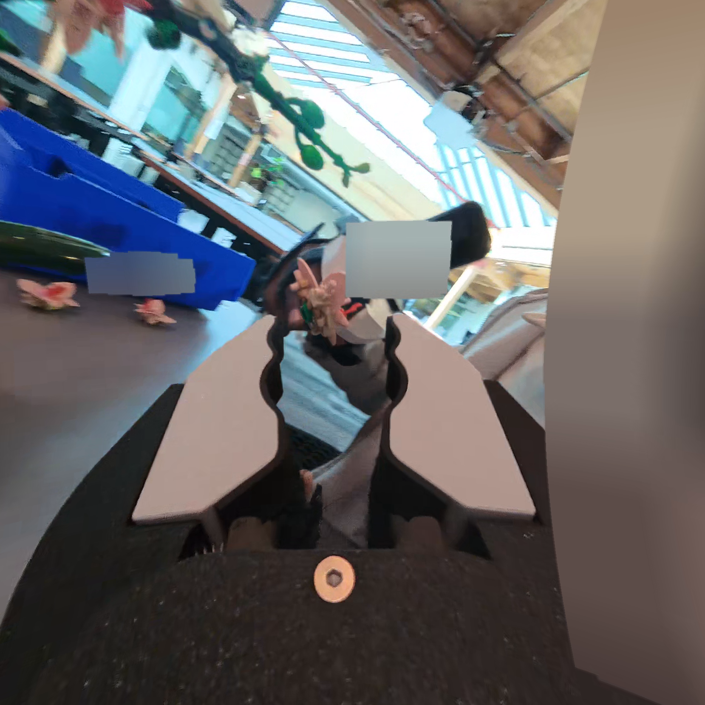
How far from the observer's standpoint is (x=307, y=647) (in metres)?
0.044

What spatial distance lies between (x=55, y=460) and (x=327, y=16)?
20.553ft

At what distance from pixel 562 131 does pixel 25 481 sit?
4704 millimetres

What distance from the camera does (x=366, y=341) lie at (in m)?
0.194

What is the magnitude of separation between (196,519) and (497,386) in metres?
0.076

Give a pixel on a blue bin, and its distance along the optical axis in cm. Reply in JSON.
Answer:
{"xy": [81, 198], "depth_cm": 29.5}

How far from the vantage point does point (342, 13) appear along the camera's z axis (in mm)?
3371

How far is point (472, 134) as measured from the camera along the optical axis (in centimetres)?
337.0

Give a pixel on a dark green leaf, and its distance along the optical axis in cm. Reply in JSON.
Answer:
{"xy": [6, 238], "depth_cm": 14.2}

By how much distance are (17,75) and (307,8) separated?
4223mm

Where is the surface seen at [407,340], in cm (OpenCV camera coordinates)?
(1.7, -0.4, 11.0)

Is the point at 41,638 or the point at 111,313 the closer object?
the point at 41,638

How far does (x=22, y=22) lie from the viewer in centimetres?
246.4

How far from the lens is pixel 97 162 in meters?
0.447

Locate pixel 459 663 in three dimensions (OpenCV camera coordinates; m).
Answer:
(0.013, 0.038, 0.044)

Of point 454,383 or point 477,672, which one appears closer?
point 477,672

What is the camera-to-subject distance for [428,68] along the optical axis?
3.647 metres

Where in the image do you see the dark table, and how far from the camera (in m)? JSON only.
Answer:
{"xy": [37, 375], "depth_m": 0.222}

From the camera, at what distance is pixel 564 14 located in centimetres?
243.0
